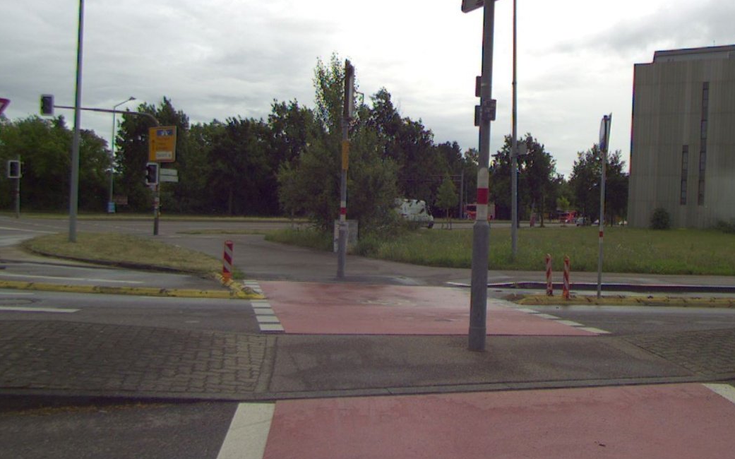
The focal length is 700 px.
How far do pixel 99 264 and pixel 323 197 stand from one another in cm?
1054

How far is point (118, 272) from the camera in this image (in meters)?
12.8

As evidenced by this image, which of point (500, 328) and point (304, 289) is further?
point (304, 289)

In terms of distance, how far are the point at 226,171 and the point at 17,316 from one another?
70.8 metres

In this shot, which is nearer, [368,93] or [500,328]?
[500,328]

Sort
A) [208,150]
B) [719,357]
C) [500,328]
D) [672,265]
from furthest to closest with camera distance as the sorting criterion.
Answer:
[208,150]
[672,265]
[500,328]
[719,357]

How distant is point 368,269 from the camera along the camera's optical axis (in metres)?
15.7

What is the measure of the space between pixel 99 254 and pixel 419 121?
3926cm

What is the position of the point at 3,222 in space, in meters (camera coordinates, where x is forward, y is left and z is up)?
(30.39, 15.49, 0.29)

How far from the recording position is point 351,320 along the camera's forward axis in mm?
7856

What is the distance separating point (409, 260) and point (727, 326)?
1013cm

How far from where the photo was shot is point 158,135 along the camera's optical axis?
31396 mm

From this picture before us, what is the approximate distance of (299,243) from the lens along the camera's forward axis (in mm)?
22898

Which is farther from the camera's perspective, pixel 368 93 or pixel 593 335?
pixel 368 93

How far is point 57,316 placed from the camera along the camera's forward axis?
6757 millimetres

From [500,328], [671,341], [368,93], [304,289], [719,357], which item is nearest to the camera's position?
[719,357]

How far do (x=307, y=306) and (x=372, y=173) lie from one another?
13.9m

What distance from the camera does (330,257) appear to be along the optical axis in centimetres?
1767

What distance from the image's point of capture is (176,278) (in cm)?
1204

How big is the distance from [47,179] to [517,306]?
63864mm

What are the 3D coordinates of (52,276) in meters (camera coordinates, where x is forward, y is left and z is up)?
(11.87, 5.24, -0.75)

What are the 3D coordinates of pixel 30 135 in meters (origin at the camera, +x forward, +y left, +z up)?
(58.62, 27.73, 7.44)

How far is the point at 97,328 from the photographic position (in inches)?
251
